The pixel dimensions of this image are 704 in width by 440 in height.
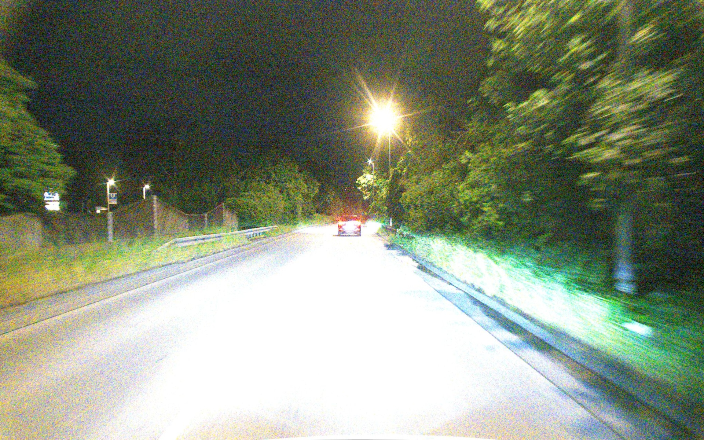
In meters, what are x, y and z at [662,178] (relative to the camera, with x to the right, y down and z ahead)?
(2.67, -0.32, 5.18)

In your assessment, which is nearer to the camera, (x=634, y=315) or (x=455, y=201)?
(x=634, y=315)

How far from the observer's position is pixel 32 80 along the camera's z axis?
1305 cm

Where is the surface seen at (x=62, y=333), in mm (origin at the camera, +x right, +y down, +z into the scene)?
(-4007, 1509, 8044)

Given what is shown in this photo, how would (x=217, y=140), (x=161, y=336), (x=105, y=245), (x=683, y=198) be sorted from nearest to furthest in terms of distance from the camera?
(x=683, y=198) < (x=161, y=336) < (x=105, y=245) < (x=217, y=140)

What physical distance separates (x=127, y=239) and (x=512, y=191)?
1367 centimetres

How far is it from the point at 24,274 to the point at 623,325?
919cm

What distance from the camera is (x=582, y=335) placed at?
682 cm

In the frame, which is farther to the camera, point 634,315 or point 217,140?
point 217,140

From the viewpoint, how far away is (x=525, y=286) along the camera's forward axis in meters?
8.91

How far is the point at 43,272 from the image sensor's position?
10355 millimetres

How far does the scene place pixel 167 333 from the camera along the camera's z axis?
8034 millimetres

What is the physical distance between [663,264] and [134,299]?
8.93m

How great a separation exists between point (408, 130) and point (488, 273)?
27418 mm

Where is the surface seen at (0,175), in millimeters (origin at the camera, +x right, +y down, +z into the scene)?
(-7287, -793, 12095)

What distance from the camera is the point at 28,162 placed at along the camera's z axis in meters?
12.5

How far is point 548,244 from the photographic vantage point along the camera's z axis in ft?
39.2

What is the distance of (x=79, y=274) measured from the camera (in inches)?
466

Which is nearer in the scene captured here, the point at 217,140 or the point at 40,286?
the point at 40,286

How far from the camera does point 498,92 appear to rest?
644 inches

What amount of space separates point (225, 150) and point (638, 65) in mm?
45139

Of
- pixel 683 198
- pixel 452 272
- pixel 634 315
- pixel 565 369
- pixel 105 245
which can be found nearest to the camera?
pixel 683 198

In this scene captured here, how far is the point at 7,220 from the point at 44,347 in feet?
22.5
